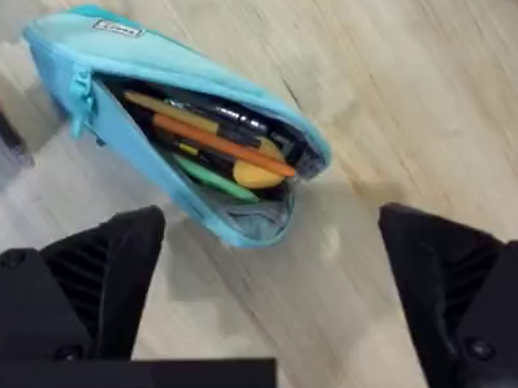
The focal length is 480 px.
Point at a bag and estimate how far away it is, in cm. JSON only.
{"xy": [96, 54], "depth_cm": 29.8}
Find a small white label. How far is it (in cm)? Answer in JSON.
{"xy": [108, 26], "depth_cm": 34.3}
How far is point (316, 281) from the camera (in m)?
0.409
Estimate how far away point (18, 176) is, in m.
0.385
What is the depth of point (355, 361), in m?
0.414
